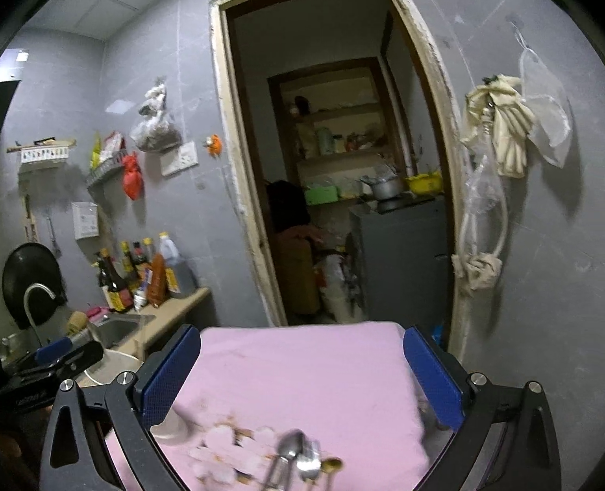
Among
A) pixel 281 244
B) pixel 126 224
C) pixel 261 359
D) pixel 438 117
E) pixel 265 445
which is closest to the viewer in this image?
pixel 265 445

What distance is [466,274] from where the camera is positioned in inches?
23.63

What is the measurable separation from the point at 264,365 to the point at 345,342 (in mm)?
160

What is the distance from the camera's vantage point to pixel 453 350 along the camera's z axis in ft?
2.63

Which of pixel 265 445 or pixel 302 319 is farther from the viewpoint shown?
pixel 302 319

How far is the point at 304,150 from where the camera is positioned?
1930mm

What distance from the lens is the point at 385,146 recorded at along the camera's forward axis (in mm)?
1800

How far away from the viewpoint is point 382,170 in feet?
6.12

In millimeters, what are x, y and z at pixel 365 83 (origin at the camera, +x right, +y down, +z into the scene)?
(542, -1417, 1707)

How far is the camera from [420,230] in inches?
41.03

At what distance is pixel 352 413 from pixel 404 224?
93.3cm

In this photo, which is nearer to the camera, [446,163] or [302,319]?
[446,163]

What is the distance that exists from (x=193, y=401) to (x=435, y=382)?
400 mm

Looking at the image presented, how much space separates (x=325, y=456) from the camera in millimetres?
208

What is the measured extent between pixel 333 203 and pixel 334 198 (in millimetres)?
105

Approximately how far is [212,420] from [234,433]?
51 mm

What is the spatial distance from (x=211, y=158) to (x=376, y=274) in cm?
87.1

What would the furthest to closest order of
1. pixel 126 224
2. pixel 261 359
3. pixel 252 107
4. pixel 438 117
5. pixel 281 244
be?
pixel 252 107, pixel 281 244, pixel 126 224, pixel 438 117, pixel 261 359

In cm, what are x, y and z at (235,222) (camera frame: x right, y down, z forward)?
(-22.6, -7.8, 79.7)

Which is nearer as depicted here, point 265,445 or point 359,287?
point 265,445

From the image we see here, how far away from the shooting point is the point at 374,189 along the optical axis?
4.468 ft

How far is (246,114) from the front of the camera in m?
0.79

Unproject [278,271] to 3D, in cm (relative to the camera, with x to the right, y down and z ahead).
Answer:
(-9.0, 10.1, 92.1)
